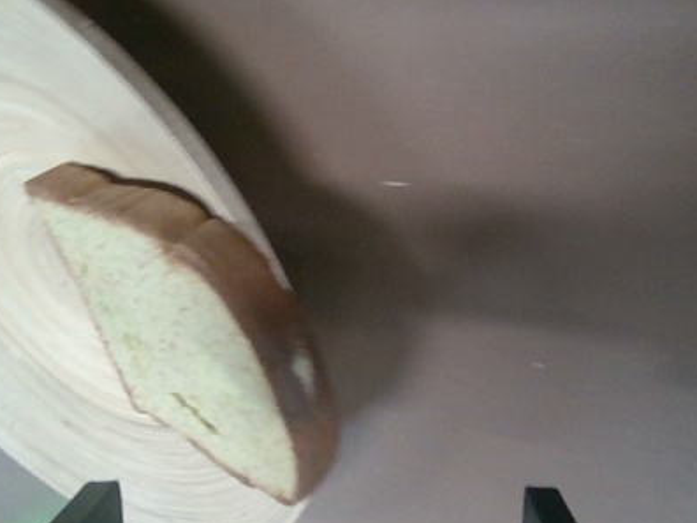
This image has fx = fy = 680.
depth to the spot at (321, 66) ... 20.3 centimeters
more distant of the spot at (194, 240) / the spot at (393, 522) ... the spot at (393, 522)
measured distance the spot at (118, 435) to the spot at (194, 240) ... 18.6 centimeters
